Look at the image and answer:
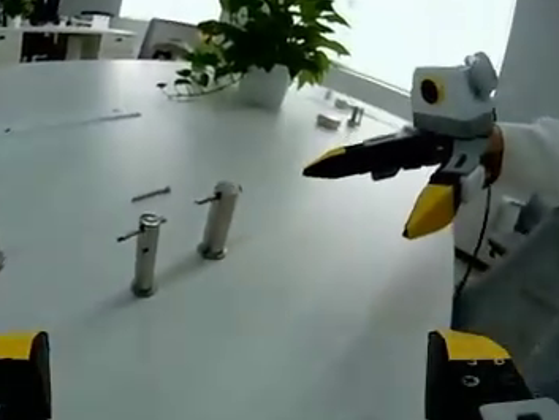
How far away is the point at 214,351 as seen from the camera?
204mm

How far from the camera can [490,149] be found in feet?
0.862

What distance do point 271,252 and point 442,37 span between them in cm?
241.6

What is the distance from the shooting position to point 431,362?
4.01 inches

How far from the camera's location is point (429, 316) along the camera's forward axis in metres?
0.303

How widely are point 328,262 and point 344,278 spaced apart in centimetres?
2.4

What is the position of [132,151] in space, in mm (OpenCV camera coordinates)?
(-199, -79, 419)

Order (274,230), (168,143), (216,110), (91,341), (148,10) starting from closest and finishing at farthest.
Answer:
(91,341), (274,230), (168,143), (216,110), (148,10)

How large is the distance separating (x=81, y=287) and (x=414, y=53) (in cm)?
253.2

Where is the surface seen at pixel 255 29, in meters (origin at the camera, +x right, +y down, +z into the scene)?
(-0.050, -0.467, 0.780)

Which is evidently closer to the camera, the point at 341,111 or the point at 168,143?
the point at 168,143

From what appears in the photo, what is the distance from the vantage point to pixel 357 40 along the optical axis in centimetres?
228.5

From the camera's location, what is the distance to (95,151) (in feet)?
1.271

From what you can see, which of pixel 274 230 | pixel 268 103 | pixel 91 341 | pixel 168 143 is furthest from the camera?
pixel 268 103

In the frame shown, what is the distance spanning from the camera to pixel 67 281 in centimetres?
20.3

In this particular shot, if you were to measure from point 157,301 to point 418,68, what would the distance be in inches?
11.81

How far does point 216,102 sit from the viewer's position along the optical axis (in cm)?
80.6

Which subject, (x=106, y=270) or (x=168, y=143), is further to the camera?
(x=168, y=143)

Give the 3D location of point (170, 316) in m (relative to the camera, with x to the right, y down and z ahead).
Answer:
(-0.074, 0.075, 0.215)

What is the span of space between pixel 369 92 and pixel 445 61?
645 millimetres

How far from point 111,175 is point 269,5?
69.2 centimetres

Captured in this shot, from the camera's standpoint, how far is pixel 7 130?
0.354 m

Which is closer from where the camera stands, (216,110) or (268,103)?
(216,110)
